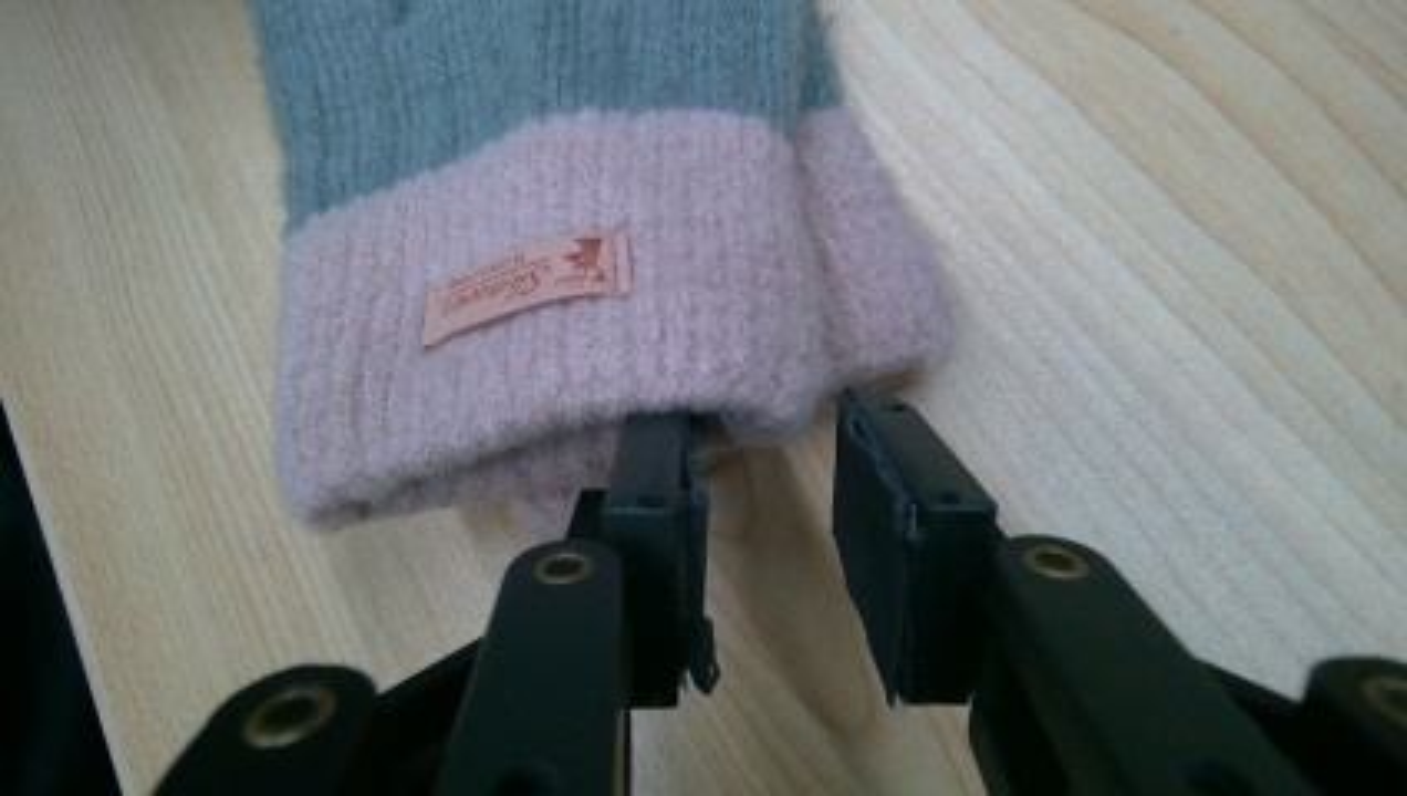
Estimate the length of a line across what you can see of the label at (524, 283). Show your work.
True size ≈ 3.4 cm
Endpoints: (424, 311), (629, 256)
Apparent size = √((629 - 424)² + (311 - 256)²) = 212 px
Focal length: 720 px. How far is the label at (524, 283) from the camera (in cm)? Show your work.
Distance = focal length · true size / apparent size = 720 · 3.4 / 212 = 11.5 cm
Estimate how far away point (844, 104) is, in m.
0.141
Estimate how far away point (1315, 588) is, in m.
0.113
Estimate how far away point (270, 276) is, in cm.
14.9
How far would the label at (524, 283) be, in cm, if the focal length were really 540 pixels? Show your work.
Distance = focal length · true size / apparent size = 540 · 3.4 / 212 = 8.7 cm
